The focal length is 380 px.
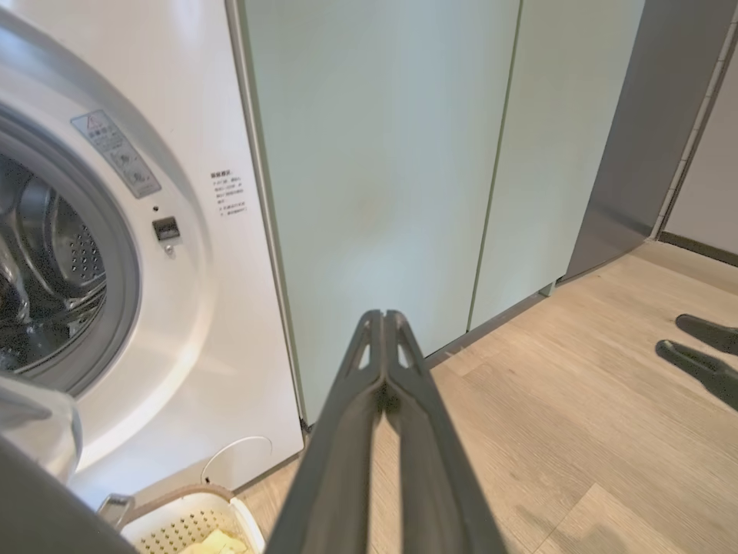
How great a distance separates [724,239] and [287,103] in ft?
5.311

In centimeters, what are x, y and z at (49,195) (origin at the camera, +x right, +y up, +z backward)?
(-27.4, 7.0, -32.3)

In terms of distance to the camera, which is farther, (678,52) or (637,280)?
(637,280)

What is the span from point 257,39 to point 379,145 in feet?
0.590

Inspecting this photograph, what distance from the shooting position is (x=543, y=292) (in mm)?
1098

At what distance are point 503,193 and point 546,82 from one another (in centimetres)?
19.8

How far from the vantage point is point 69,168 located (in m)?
0.305

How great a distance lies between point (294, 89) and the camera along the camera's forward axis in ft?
1.212

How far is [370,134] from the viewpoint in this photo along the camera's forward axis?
1.470 ft

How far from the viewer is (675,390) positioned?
2.605ft

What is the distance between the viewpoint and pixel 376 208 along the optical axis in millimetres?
507

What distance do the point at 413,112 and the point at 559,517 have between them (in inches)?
25.98

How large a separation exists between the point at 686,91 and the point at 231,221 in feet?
4.384

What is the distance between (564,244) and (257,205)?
0.844 m

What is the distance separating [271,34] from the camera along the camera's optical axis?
0.335 metres

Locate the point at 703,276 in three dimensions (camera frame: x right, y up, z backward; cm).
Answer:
(110.2, 0.0, -116.9)

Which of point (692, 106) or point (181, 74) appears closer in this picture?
point (181, 74)

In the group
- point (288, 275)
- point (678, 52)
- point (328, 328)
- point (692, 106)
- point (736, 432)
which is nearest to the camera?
point (288, 275)

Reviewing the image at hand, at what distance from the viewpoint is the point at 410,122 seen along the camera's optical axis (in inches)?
18.82

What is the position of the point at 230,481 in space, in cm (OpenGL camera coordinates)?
(-21.2, -31.4, -58.7)

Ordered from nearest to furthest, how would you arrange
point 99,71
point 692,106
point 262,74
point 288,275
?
1. point 99,71
2. point 262,74
3. point 288,275
4. point 692,106

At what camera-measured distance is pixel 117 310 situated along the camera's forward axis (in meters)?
0.385

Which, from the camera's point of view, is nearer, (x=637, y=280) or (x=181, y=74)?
(x=181, y=74)
